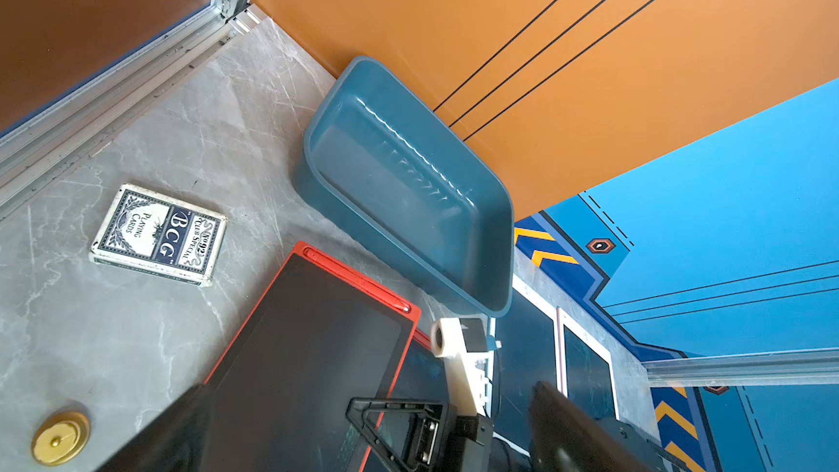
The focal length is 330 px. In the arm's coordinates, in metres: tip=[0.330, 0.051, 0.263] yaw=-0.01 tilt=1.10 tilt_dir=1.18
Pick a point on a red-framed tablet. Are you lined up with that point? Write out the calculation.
Red-framed tablet: at (319, 345)
Going straight down, the gripper lands at: (199, 408)
Error right in the image ≈ 0.085 m
Error up in the image ≈ 0.048 m
Image right, in the arm's axes = (cos(yaw), sin(yaw)) = (cos(-0.01), sin(-0.01)) = (1.000, -0.010)
Image up, in the arm's axes = (-sin(yaw), cos(yaw)) = (0.010, 1.000)
Move = error right * image right + error up * image up = 0.085 * (1.000, -0.010) + 0.048 * (0.010, 1.000) = (0.085, 0.047) m
Target = tip + move = (0.330, 0.051) + (0.085, 0.047) = (0.415, 0.098) m
Distance to move = sqrt(0.085^2 + 0.047^2) = 0.097 m
Lined up (within 0.02 m)? 0.097 >= 0.02, so no
